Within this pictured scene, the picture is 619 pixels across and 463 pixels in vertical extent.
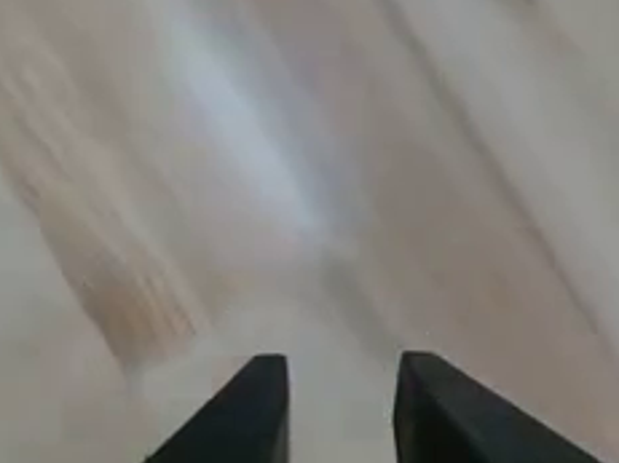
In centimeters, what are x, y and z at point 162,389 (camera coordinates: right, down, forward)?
(-2.5, 2.7, 14.8)

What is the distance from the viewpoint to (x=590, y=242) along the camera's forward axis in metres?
0.168

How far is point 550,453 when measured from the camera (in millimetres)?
78

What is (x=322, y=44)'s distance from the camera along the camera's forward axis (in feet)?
0.532

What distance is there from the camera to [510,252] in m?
0.165

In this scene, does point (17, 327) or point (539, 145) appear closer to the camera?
point (17, 327)

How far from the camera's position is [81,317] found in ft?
0.483

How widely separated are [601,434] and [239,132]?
87 millimetres

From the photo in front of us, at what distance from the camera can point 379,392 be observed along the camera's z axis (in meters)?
0.156

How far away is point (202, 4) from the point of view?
0.158 meters

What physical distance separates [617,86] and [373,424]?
0.266 feet

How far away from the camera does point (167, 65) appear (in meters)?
0.156

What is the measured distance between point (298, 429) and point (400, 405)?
5.3 centimetres

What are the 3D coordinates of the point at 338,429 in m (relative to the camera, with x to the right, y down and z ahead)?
(0.005, 0.035, 0.154)

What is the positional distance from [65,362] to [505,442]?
8.9 centimetres

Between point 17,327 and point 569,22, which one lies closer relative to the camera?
point 17,327

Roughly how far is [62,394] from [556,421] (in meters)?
0.089

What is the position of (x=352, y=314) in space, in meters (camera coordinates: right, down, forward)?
(0.008, 0.015, 0.157)

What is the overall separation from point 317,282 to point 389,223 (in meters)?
0.017

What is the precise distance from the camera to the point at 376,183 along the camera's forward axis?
161 mm
